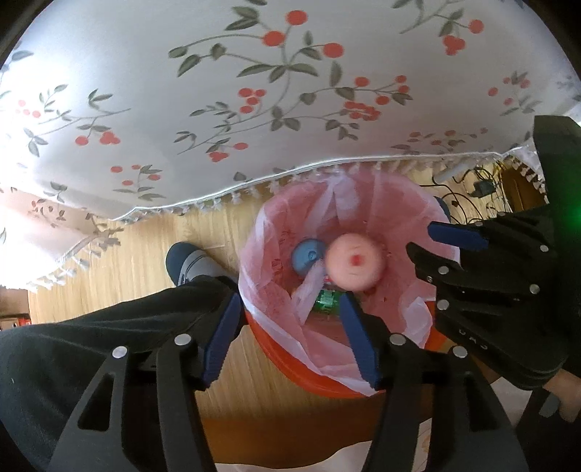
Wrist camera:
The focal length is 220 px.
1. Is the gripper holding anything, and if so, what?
Nothing that can be seen
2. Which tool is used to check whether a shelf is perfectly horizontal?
A spirit level
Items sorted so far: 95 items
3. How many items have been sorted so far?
95 items
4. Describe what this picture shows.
A black gripper is above a bin with a pale plastic liner and a few items inside, on a wooden floor beside a white cloth with a pattern of red berries and leaves.
5. What distance is the lined bin located at 276,349 from the camera at? Use cm. Reply in plain English.
That's 24.0 centimetres.
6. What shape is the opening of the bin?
Round
